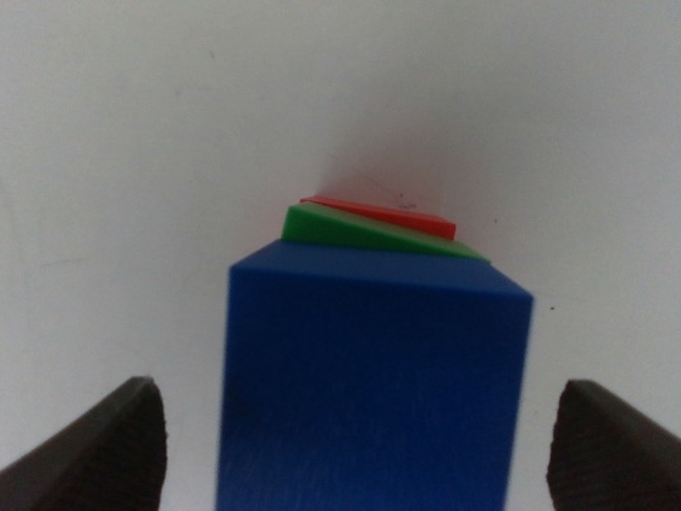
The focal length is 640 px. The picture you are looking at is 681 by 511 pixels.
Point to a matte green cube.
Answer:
(356, 233)

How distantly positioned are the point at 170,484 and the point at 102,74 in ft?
0.534

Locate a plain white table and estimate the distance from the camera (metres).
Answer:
[54, 185], 0.244 metres

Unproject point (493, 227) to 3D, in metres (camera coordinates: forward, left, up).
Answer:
(0.244, -0.057, 0.010)

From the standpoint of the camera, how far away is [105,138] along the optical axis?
24.2 centimetres

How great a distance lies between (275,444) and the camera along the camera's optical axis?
134mm

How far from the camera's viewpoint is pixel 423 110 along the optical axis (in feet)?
0.788

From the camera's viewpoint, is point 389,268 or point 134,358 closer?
point 389,268

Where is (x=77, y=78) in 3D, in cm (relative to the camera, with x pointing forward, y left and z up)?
(24.0, 10.0, 6.7)

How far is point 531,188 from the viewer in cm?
24.3

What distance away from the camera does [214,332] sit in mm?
249

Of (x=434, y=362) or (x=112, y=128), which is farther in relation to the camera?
(x=112, y=128)

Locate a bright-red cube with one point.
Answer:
(380, 215)

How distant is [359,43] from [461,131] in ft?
0.164

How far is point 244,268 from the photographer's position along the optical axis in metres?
0.135

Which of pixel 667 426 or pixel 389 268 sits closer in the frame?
pixel 389 268

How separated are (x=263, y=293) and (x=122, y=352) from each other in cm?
14.0

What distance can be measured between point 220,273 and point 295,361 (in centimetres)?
12.0

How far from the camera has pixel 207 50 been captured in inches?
9.43

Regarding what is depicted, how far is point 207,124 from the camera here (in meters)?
0.242
